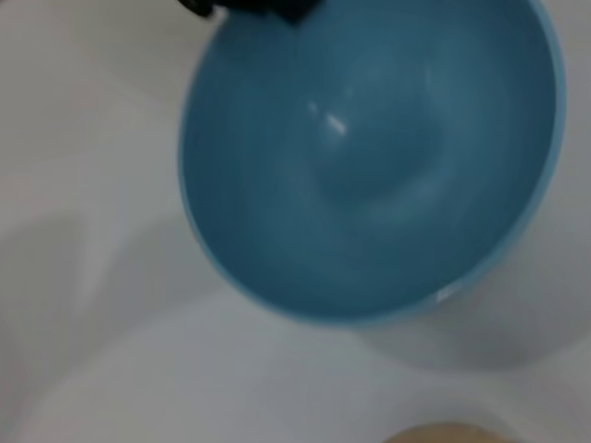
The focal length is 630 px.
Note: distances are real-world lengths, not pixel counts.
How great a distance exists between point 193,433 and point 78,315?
0.104 metres

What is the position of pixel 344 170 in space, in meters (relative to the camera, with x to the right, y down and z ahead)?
(0.025, -0.026, 0.322)

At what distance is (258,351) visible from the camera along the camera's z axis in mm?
328

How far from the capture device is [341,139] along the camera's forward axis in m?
0.326

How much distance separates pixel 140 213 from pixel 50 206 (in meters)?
0.070

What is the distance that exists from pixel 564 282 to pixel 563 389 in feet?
0.162

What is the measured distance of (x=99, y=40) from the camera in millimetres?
490

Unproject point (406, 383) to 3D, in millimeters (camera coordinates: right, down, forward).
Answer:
(52, 76, 297)

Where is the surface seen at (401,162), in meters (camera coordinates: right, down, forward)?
(0.053, -0.029, 0.313)

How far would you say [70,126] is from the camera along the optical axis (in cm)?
45.3

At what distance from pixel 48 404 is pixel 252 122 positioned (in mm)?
193

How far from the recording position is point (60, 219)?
41.3cm

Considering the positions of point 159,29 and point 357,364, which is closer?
point 357,364

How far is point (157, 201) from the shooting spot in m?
0.394

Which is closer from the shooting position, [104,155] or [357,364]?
[357,364]

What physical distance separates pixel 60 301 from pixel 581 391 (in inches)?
11.24

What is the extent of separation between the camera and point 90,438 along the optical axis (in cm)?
34.2

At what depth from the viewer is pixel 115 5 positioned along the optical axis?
0.503m

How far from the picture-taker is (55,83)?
48.2 cm

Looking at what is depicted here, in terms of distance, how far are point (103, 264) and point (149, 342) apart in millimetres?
63

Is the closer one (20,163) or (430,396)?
(430,396)
